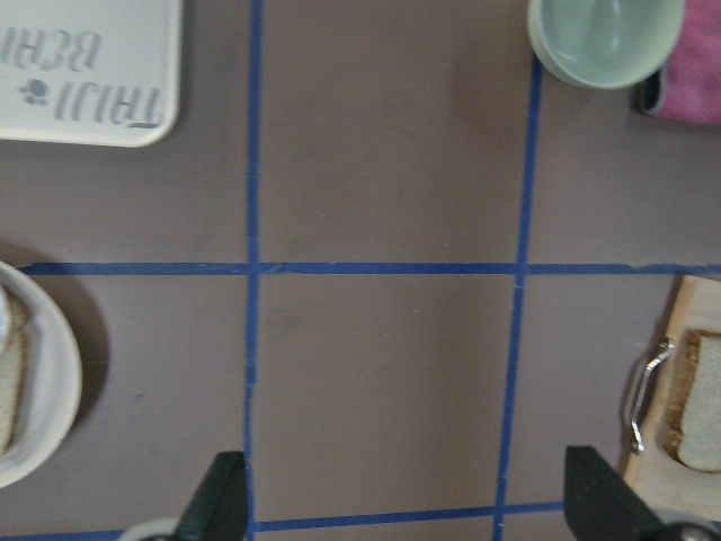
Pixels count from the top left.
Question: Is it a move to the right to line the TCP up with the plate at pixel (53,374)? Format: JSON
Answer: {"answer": false}

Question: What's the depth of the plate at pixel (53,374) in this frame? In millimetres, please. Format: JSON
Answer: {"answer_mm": 428}

